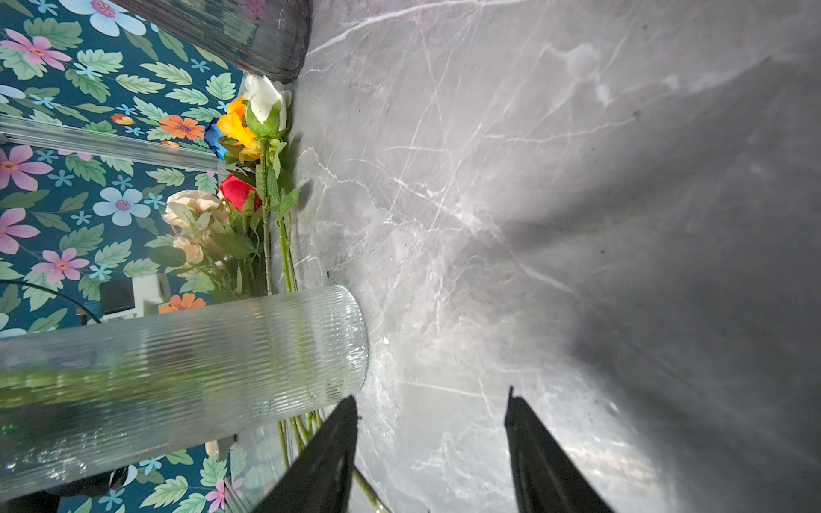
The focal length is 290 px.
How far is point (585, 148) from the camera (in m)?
0.11
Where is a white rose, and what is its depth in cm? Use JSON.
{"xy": [263, 95], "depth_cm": 30.7}
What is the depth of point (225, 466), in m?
0.67
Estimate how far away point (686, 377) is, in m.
0.09
